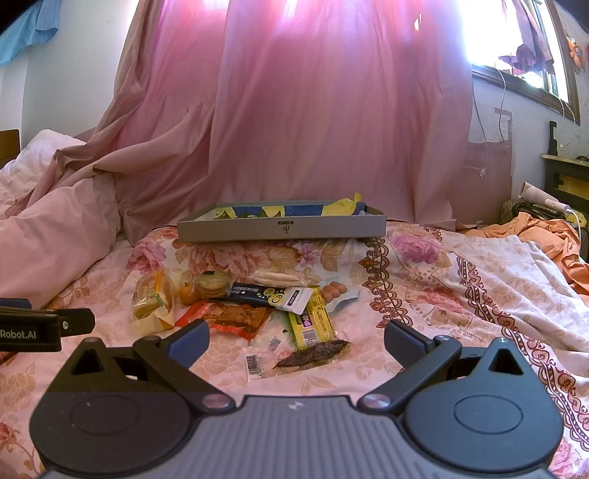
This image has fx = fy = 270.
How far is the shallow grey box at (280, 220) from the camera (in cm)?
44.4
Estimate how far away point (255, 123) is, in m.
0.674
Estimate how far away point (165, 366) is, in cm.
6.9
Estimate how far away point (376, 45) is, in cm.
54.5
